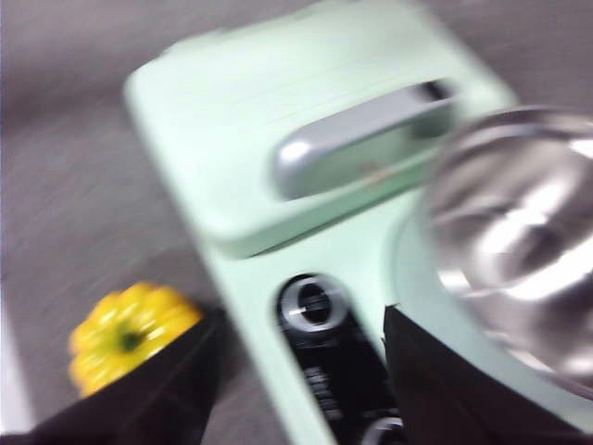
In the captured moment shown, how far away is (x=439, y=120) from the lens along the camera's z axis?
0.27 metres

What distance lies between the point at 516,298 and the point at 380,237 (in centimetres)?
9.7

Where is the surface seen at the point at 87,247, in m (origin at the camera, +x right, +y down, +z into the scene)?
(-0.171, 0.020, 0.331)

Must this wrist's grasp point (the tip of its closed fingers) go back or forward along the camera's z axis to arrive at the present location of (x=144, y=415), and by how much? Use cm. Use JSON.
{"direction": "back", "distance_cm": 5.0}

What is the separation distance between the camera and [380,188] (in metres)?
0.29

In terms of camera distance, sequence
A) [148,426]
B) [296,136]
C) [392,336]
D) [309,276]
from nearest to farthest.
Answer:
[148,426], [392,336], [296,136], [309,276]

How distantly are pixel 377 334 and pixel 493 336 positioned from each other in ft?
0.30

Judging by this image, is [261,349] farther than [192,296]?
No

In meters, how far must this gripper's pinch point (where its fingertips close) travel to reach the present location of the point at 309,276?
0.14

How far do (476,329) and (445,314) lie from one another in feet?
0.07

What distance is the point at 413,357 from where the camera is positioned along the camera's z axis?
3.70 inches

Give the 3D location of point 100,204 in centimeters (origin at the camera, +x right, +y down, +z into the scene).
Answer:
(-16.9, -1.4, 34.9)

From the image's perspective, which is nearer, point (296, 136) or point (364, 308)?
point (296, 136)

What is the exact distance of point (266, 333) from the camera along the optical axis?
0.26 meters

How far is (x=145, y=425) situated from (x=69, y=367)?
263mm

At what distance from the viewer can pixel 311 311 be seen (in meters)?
0.24

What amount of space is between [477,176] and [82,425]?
9.05 inches

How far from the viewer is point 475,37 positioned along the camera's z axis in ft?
1.59

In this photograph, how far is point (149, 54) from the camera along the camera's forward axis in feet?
1.42

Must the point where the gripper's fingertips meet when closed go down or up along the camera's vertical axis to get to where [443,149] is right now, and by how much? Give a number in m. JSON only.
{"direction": "up", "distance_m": 0.066}

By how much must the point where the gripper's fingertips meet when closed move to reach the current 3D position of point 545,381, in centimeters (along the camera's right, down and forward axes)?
(10.0, 3.8, 5.3)

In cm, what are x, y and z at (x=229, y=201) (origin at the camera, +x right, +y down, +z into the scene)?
(-4.6, -1.2, 25.9)

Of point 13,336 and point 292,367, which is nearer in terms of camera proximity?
point 292,367

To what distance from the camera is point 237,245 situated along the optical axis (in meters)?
0.26

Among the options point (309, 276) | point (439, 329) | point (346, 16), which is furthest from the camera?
point (346, 16)

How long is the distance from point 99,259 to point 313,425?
0.21 metres

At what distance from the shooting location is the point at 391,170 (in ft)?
0.92
